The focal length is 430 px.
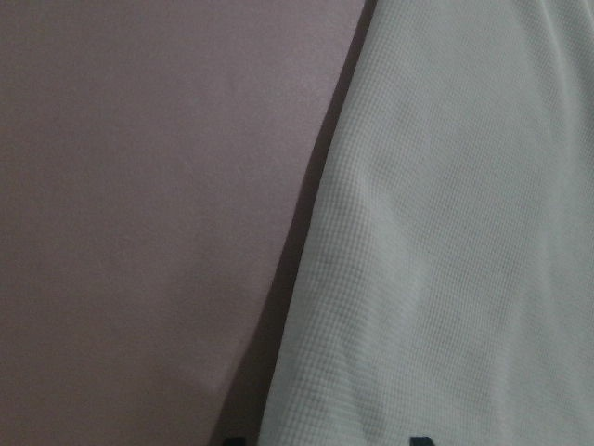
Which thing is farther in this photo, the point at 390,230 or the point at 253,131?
the point at 390,230

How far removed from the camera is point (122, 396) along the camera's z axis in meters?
0.141

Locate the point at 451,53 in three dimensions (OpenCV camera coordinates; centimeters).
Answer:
(8.0, -8.9, 22.3)

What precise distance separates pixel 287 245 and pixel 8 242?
3.68 inches

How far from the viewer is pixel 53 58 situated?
0.139 meters

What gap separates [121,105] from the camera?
5.82 inches

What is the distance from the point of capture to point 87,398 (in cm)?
13.6

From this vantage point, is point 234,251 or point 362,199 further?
point 362,199

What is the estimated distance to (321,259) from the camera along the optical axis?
172 millimetres

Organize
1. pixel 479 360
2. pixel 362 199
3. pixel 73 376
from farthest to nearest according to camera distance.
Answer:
pixel 479 360 > pixel 362 199 > pixel 73 376

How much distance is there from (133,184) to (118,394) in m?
0.069

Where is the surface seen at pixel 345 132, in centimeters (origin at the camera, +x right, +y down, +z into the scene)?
(2.1, -4.1, 18.9)

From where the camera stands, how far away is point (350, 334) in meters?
0.169

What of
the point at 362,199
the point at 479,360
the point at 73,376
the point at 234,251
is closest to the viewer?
the point at 73,376

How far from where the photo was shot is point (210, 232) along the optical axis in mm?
159

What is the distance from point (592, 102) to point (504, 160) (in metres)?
0.100

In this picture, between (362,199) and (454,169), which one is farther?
(454,169)

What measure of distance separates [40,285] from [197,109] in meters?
0.079

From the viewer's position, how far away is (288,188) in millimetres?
175

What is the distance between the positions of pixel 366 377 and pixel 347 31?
15.0 cm

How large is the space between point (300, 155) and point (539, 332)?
0.170m

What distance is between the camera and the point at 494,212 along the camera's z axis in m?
0.229

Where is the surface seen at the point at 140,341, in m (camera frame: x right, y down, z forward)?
(-0.053, 0.039, 0.145)
